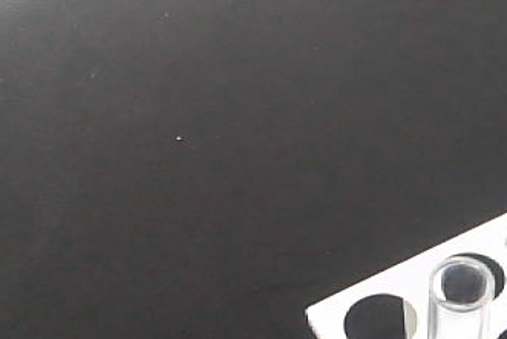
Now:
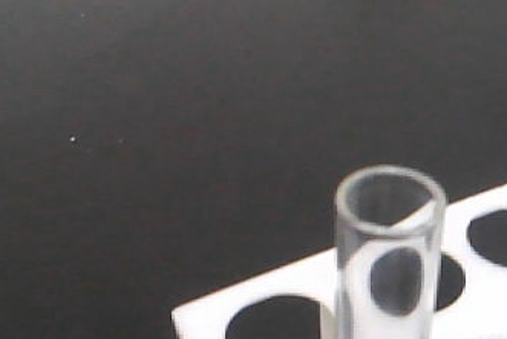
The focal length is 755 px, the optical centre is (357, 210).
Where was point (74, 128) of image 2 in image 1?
[177, 128]
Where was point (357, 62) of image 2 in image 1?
[410, 47]
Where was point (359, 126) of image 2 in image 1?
[416, 111]
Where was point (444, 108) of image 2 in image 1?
[489, 89]
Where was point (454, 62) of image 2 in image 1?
[496, 41]
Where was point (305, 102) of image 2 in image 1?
[368, 90]
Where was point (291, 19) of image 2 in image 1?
[349, 6]
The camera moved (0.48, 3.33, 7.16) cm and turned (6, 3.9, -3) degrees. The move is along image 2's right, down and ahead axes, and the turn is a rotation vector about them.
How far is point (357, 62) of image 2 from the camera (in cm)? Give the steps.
Match in image 1: (410, 47)
Lens distortion: small
Corrected for the turn = (410, 47) rotated by (-6, -3.9, 3) degrees = (364, 130)
Shift in y = 130 − 62 = 68 px
Pixels from centre = 130 − 210 = -80 px
Depth = (focal length × move down − pixels from centre × move ahead) / shift = (755 × 3.33 − (-80) × 7.16) / 68 = (2514.15 − (-572.8)) / 68 = 3086.95 / 68 = 45.4 cm
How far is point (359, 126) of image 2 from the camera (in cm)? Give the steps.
Match in image 1: (416, 111)
Lens distortion: small
Corrected for the turn = (416, 111) rotated by (-6, -3.9, 3) degrees = (367, 193)
Shift in y = 193 − 126 = 67 px
Pixels from centre = 193 − 210 = -17 px
Depth = (focal length × move down − pixels from centre × move ahead) / shift = (755 × 3.33 − (-17) × 7.16) / 67 = (2514.15 − (-121.72)) / 67 = 2635.87 / 67 = 39.3 cm
